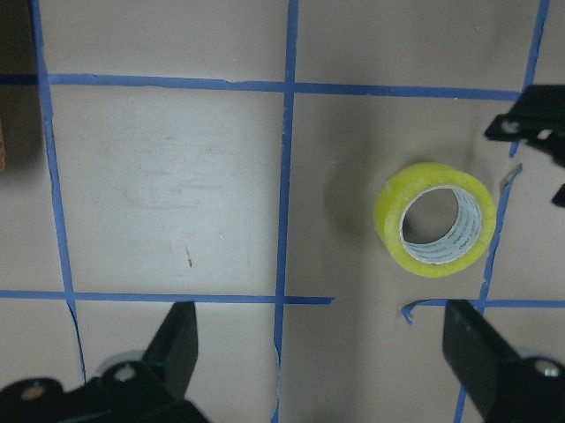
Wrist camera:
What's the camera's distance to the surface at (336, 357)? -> Around 0.497 m.
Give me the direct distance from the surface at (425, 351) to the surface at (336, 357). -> 0.107 m
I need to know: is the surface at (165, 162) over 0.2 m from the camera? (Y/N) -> Y
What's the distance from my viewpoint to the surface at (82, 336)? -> That's 0.479 m.
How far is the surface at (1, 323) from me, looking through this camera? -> Somewhere near 0.470 m.
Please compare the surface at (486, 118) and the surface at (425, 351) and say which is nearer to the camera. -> The surface at (486, 118), by the look of it.
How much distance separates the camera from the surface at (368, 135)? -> 0.428 m or so.
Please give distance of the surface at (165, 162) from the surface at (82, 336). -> It comes to 0.232 m.
